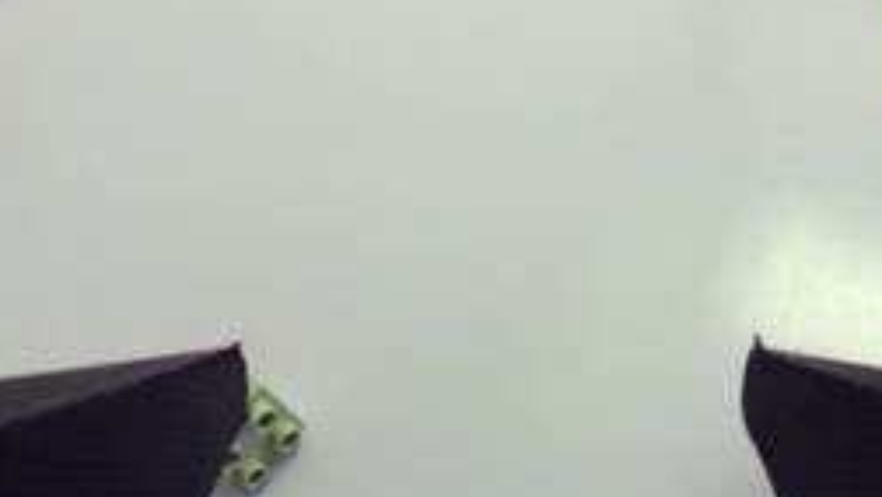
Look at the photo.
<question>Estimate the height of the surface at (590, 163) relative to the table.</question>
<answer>Relative to the table, the height of the surface at (590, 163) is 0.0 cm.</answer>
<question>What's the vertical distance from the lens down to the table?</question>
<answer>The lens's height over the table is 21.5 cm.</answer>
